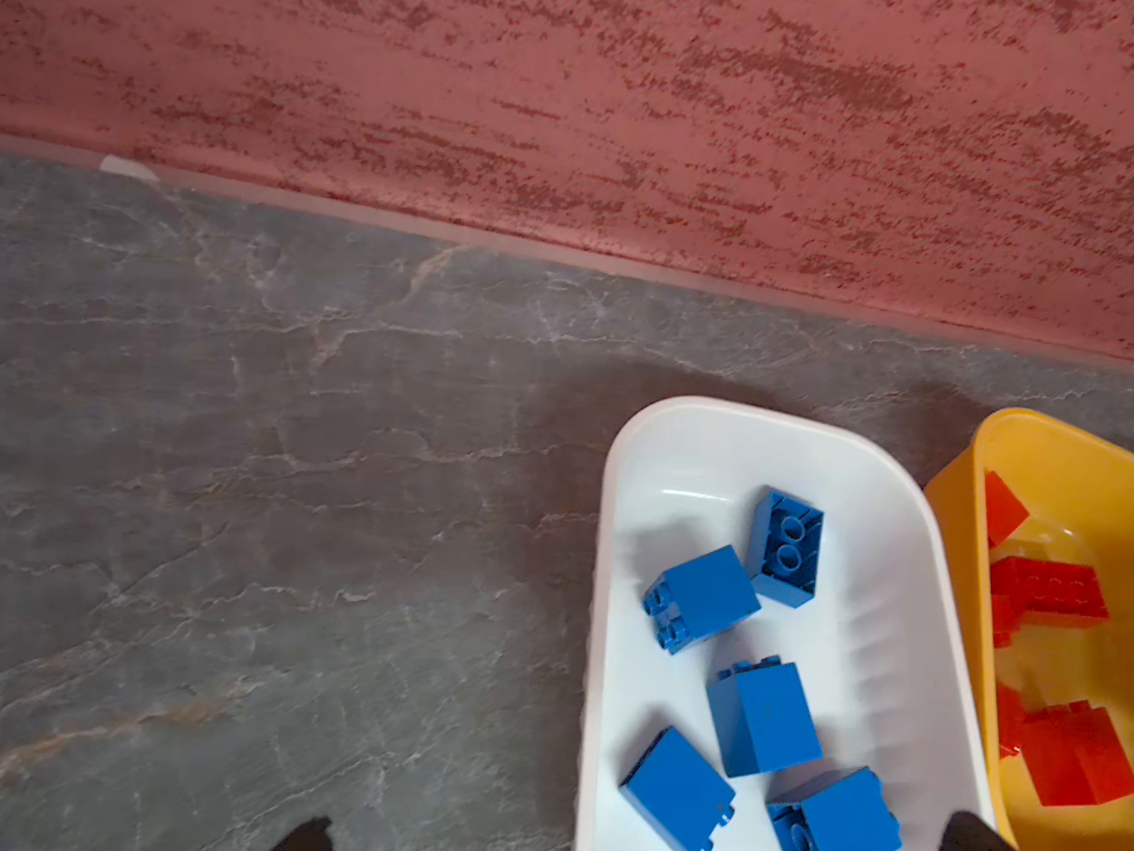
Is a gripper opening of 20 millimetres wide enough to fit around the blue brick at pixel <767, 735>?
no

Which lateral direction should the blue brick at pixel <767, 735> be displaced in so that it is horizontally centred in the frame, the camera remaining stationary?
left

